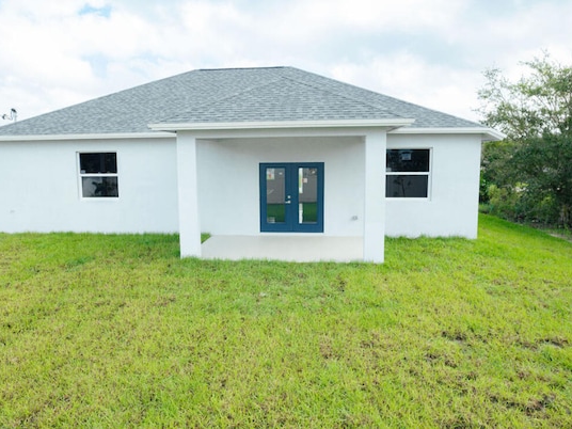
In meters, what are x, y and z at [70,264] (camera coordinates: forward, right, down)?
(7.64, -4.65, 1.07)

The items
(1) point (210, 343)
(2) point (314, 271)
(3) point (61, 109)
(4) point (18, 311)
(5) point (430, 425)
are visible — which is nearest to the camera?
(5) point (430, 425)

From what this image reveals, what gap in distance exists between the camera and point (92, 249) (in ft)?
29.1

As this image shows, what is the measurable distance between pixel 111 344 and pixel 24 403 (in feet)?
3.71

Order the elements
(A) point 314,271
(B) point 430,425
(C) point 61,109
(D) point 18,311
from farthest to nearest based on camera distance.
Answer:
(C) point 61,109 → (A) point 314,271 → (D) point 18,311 → (B) point 430,425

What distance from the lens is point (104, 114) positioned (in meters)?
11.5

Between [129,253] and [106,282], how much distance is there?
2.02 m

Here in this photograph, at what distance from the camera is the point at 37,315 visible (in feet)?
16.6

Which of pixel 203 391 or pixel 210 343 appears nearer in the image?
pixel 203 391

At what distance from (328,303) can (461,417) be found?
260 cm

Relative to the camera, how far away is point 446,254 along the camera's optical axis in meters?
8.58

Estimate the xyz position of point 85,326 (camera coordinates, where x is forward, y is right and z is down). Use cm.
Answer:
(476, -269, 150)

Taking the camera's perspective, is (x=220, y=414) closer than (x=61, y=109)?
Yes

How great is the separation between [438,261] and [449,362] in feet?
14.0

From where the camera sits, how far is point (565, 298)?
607 cm

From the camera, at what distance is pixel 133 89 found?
44.7 feet

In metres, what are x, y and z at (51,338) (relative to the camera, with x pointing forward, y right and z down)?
(4.40, -2.92, 1.55)

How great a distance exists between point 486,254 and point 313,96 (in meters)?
5.45

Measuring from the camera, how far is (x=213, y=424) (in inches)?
119

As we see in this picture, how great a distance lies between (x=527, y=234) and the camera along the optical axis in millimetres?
12509

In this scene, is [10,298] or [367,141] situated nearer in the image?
[10,298]

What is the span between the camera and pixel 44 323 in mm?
4801

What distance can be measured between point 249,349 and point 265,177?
721cm
